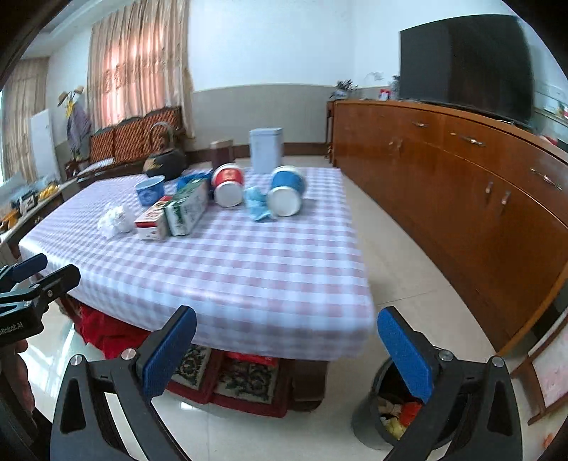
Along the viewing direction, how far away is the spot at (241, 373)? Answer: 465 mm
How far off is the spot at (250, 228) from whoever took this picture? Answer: 338 mm
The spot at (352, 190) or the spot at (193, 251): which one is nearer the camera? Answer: the spot at (193, 251)
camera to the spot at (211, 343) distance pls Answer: 245 mm
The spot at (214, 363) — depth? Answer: 469 mm
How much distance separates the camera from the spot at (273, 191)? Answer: 343 mm
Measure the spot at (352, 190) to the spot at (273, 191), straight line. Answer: 1528 mm
